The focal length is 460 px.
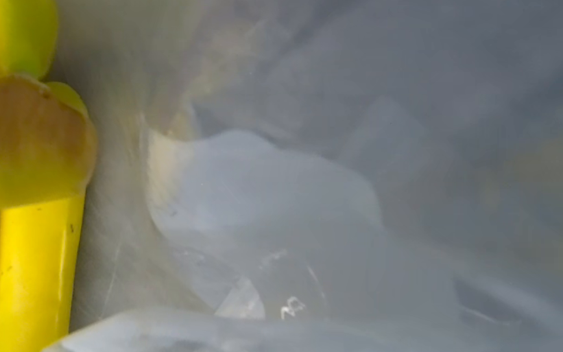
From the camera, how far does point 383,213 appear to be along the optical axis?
140mm

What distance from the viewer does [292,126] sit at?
0.143m

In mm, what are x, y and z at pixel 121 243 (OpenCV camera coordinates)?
(-64, 25, 176)

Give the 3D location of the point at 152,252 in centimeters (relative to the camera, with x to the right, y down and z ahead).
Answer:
(-4.9, 2.7, 17.1)

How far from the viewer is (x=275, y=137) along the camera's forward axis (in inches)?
5.72

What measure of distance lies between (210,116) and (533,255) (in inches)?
3.54

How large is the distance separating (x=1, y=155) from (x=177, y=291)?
81mm

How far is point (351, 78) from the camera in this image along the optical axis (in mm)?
135

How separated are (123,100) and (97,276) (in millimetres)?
72

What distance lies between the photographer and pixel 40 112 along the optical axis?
12.4 cm

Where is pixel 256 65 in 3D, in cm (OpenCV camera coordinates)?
(-0.9, -3.2, 14.2)

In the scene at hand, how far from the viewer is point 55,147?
128mm

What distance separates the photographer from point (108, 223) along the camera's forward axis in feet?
0.578

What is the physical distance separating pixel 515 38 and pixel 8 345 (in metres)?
0.173

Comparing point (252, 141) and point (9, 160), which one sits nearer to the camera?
point (9, 160)

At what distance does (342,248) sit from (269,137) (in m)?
0.037

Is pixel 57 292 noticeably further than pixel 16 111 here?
Yes

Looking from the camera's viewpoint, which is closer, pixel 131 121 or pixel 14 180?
pixel 14 180

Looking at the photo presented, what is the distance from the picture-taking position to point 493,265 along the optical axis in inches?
5.27

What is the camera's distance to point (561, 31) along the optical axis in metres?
0.120
